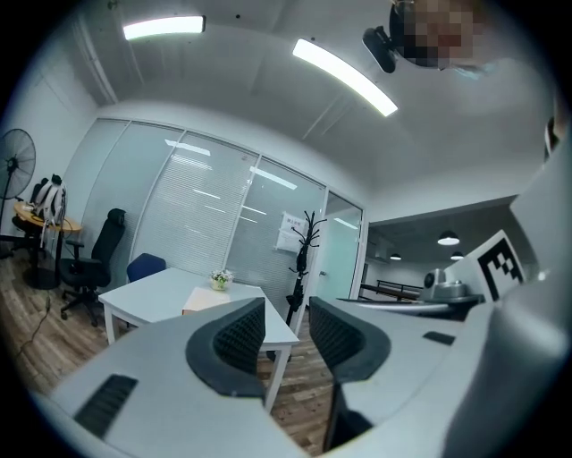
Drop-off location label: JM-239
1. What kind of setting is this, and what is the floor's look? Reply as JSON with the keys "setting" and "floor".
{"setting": "office", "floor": "wood-look planks"}
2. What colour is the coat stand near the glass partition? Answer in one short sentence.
The coat stand is black.
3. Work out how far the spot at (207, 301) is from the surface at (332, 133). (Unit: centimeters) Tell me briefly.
Around 297 cm.
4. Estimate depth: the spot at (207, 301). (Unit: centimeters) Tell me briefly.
Depth: 64 cm.
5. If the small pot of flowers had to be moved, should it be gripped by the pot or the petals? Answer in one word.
Pot
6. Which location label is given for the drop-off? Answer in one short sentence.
The drop-off location label is JM-239.
